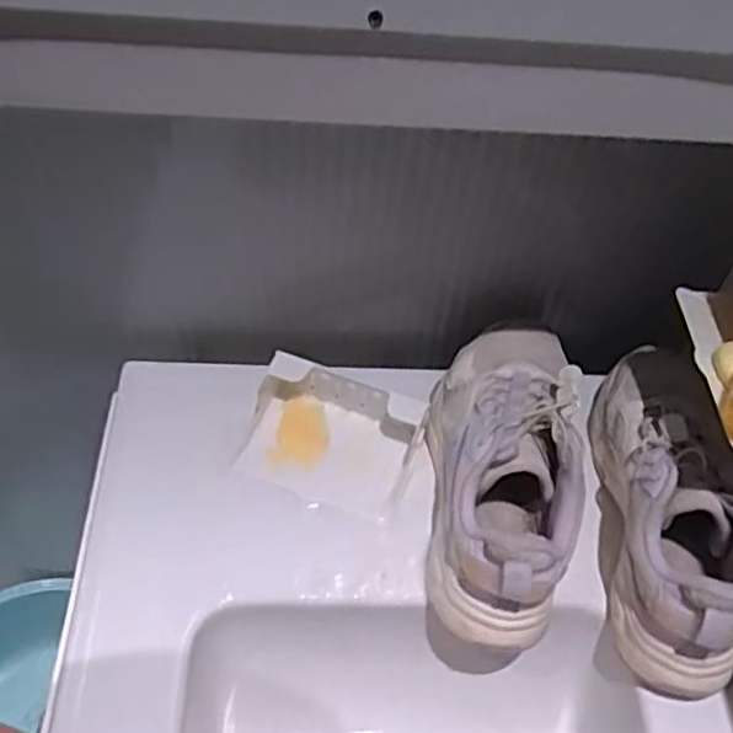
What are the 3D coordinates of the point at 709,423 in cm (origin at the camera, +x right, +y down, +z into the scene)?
(23.8, 4.0, 54.2)

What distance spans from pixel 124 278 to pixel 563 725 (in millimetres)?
469

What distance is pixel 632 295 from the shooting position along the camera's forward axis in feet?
1.98

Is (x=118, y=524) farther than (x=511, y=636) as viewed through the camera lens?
Yes

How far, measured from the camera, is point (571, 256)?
590mm

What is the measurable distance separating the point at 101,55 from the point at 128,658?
1.155 feet

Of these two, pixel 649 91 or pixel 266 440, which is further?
pixel 266 440

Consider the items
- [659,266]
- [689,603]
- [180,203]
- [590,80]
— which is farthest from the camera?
[659,266]

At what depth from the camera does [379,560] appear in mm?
540

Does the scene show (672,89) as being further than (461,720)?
No

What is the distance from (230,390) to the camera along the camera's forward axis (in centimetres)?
60.6

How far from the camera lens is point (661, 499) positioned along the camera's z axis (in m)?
0.48

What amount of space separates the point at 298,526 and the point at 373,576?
63 millimetres

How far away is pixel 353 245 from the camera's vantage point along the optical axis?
23.17 inches

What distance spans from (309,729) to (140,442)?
238mm

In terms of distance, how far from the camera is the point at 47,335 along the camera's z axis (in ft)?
2.19

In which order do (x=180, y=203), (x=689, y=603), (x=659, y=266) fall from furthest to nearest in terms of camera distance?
(x=659, y=266) → (x=180, y=203) → (x=689, y=603)

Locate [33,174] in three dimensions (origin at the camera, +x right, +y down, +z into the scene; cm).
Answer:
(-19.6, -11.3, 46.0)

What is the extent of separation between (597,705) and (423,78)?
46.1 cm

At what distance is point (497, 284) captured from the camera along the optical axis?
0.61 meters

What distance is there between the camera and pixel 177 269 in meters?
0.60

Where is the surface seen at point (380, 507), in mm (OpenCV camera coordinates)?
(10, 101, 562)

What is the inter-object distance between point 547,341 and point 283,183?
22.7cm
